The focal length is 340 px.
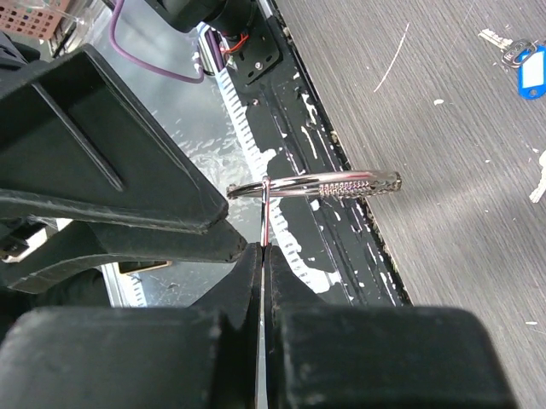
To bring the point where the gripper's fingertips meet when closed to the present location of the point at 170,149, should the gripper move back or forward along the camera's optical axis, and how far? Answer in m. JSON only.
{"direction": "back", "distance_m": 0.030}

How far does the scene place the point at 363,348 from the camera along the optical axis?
0.032 m

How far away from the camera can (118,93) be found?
0.125 m

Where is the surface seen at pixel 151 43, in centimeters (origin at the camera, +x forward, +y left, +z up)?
(62.6, 22.1, 31.2)

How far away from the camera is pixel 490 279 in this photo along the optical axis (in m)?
0.330

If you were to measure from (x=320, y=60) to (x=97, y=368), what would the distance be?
1.499ft

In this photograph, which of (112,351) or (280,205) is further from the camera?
(280,205)

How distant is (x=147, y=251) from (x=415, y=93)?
1.098 ft

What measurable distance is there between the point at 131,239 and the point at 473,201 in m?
0.325

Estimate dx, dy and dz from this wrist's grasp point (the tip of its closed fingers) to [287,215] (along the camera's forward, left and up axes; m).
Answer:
(0.311, -0.028, 0.009)

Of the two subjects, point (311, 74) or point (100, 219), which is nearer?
point (100, 219)

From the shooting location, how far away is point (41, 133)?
0.121m

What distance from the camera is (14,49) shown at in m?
0.166

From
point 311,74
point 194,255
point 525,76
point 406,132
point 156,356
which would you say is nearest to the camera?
point 156,356

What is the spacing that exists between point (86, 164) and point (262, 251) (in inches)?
2.78

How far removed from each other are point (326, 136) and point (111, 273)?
1.814ft

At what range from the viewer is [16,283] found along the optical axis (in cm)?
16.1

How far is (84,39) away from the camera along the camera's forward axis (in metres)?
0.771

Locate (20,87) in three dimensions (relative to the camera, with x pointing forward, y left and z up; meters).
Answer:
(0.111, 0.083, 0.041)

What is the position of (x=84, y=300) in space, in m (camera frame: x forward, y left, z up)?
(0.763, 0.424, -0.212)

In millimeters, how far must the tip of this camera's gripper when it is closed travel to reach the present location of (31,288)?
124

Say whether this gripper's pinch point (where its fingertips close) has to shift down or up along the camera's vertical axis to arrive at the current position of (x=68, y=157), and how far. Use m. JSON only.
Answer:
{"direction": "up", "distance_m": 0.036}

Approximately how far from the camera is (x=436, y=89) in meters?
0.354

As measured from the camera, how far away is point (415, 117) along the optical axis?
0.366m

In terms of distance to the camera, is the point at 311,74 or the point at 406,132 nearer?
the point at 406,132

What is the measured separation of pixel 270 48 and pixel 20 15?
2.398ft

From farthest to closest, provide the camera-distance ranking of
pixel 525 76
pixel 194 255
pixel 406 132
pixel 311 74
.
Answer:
pixel 311 74, pixel 406 132, pixel 525 76, pixel 194 255
